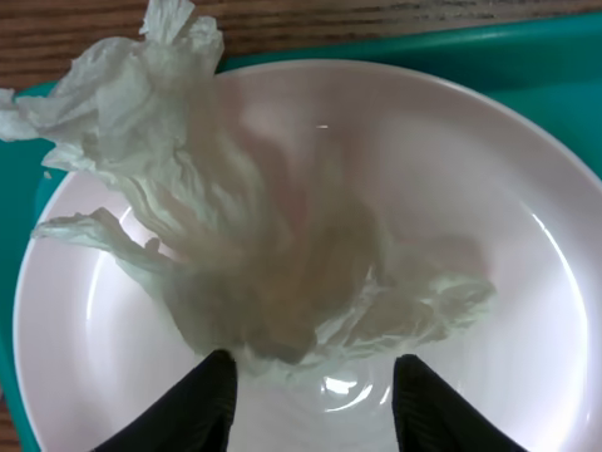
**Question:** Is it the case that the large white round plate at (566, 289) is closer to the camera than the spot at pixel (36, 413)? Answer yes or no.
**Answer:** yes

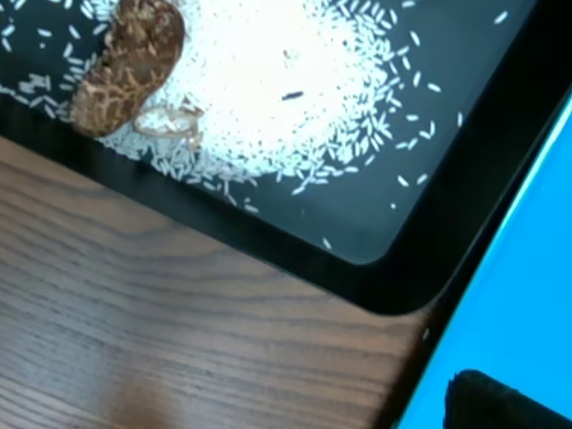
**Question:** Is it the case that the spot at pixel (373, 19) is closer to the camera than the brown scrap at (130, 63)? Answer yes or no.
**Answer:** no

